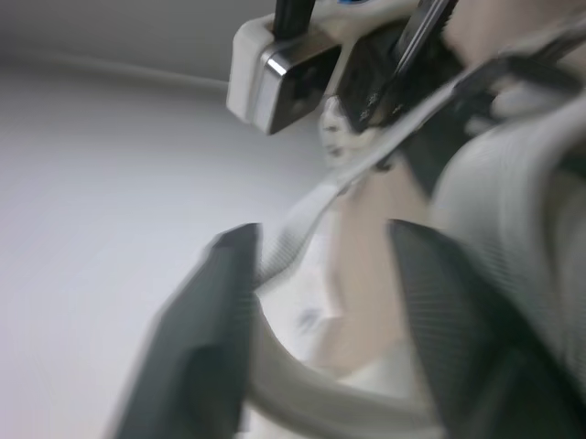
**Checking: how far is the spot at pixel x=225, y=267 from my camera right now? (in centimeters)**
I'd estimate 7.2 cm.

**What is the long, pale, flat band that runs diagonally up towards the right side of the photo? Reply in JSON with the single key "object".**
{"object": "strap"}

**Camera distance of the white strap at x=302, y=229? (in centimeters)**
9.9 cm from the camera.

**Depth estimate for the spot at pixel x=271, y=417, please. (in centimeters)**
About 7.7 cm.

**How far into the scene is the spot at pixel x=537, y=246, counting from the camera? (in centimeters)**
It's about 7.0 cm away.

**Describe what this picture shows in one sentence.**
A blurry, tilted close-up shows two dark gripper fingers by a pale strap and a curved white object, with a white item bearing a shiny metallic block near the top and a plain light grey surface on the left.

